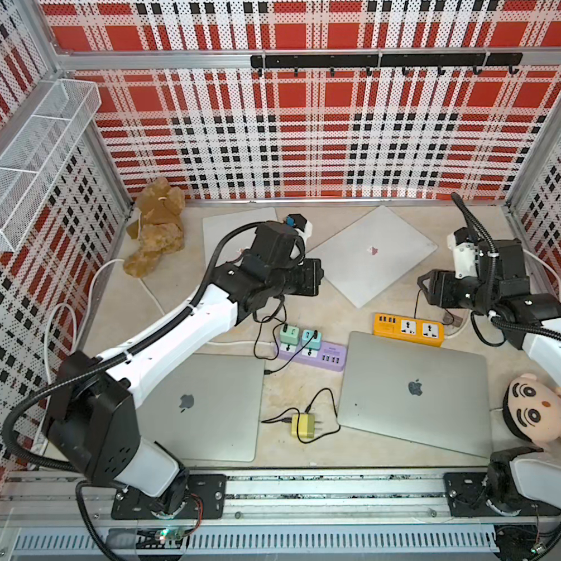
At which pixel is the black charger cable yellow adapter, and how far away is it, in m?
(303, 425), 0.811 m
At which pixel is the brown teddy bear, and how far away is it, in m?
(158, 228), 0.971 m
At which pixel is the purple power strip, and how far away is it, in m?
(331, 355), 0.893 m
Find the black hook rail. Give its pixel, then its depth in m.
(369, 61), 0.906 m
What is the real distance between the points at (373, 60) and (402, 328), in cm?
60.6
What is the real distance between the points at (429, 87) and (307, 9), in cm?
35.1
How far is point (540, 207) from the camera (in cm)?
115.3
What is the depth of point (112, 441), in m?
0.425
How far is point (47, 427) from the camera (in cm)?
45.5
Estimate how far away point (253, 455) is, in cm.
79.2
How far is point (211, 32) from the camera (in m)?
0.881
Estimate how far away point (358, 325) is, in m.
0.982
